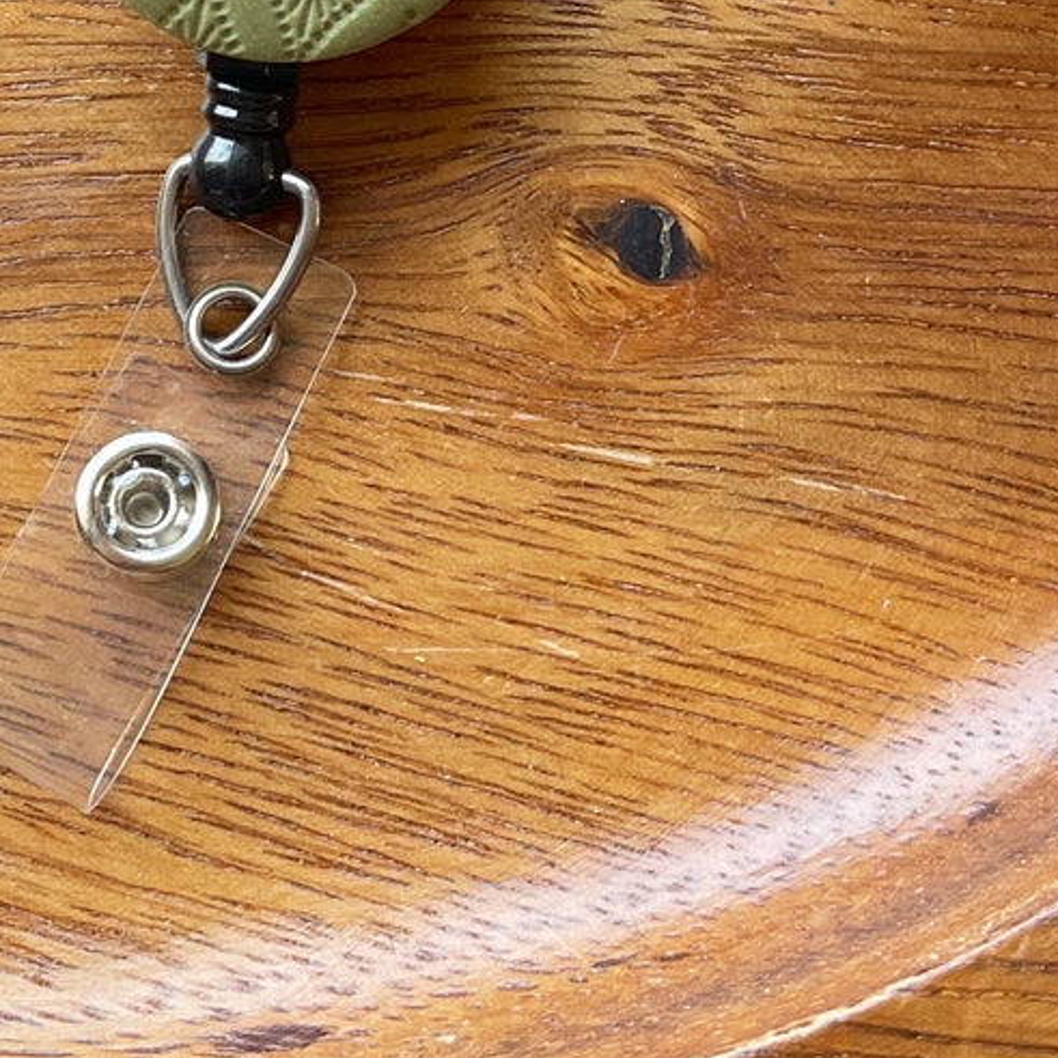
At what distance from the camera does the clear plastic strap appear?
321mm
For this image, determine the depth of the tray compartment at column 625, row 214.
324mm
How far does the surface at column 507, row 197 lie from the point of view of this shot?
325mm
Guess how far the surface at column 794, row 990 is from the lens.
316mm
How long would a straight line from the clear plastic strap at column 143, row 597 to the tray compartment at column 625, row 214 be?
44mm
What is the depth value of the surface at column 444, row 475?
323mm
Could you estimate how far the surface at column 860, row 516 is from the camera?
324mm
